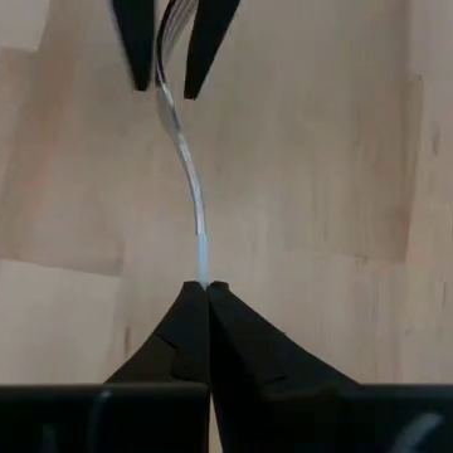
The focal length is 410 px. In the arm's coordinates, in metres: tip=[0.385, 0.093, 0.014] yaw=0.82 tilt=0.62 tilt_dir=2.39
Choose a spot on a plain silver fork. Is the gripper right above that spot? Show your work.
Plain silver fork: at (186, 164)
Spot straight below the gripper: (204, 305)
Gap right in the picture ≈ -0.005 m
Gap up in the picture ≈ 0.048 m
Picture right, in the arm's axes = (cos(yaw), sin(yaw)) = (cos(0.82), sin(0.82)) = (0.682, 0.731)
Picture up, in the arm's axes = (-sin(yaw), cos(yaw)) = (-0.731, 0.682)
Move = gap right · picture right + gap up · picture up = -0.005 · (0.682, 0.731) + 0.048 · (-0.731, 0.682) = (-0.038, 0.029) m
New position = tip + move = (0.385, 0.093) + (-0.038, 0.029) = (0.347, 0.122) m
Distance to move = √((-0.038)² + 0.029²) = 0.048 m
Lined up (within 0.02 m)? 0.048 ≥ 0.02, so no
